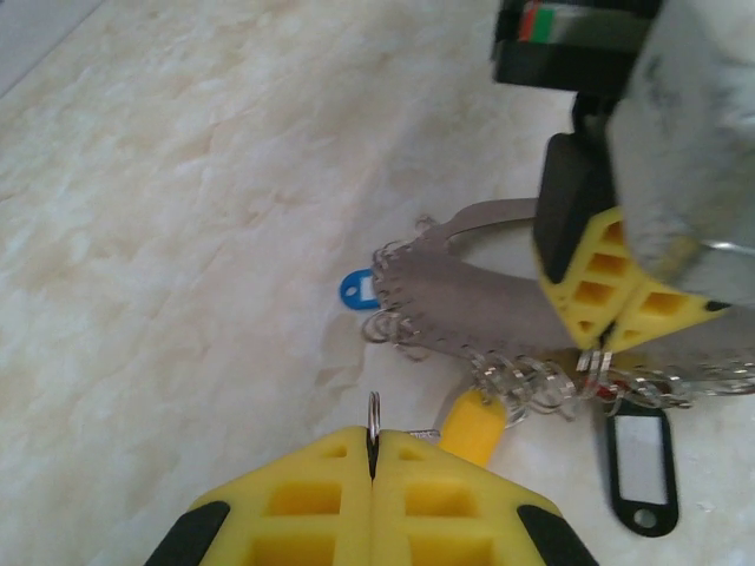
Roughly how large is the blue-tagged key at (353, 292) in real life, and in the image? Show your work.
Real span: about 1.7 cm
Endpoints: (340, 296), (372, 288)
Span in pixels = sqrt((372 - 340)^2 + (296 - 288)^2) = 33 px
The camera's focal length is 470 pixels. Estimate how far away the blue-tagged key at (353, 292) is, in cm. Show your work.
Depth = focal length * real span / span in pixels = 470 * 1.7 / 33 = 24.2 cm
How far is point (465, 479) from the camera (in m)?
0.072
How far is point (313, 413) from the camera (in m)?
0.216
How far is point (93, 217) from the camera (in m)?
0.316
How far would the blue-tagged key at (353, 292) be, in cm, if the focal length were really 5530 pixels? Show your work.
Depth = focal length * real span / span in pixels = 5530 * 1.7 / 33 = 284.9 cm
